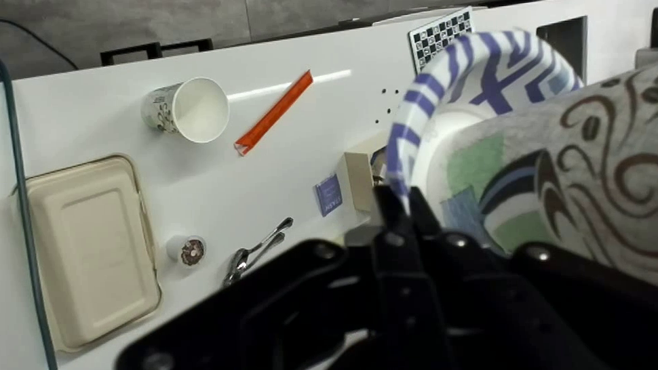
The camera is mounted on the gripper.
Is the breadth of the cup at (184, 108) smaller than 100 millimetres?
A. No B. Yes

B

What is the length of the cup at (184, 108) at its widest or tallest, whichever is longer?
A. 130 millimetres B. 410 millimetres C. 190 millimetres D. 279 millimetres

A

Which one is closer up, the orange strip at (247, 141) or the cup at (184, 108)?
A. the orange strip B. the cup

B

